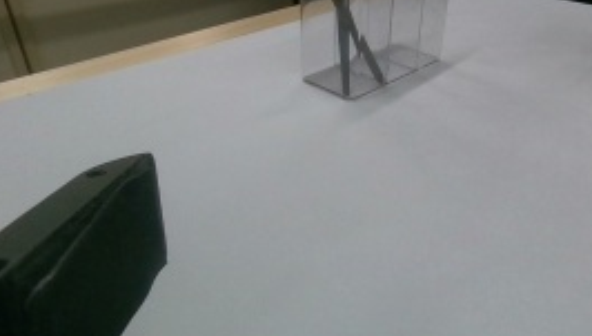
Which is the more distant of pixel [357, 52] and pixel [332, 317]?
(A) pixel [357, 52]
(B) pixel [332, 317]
A
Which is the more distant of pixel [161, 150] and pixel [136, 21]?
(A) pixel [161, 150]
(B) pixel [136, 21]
B
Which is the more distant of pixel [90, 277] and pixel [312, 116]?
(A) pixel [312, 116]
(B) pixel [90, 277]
A
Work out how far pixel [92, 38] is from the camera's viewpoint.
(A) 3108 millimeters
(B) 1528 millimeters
B
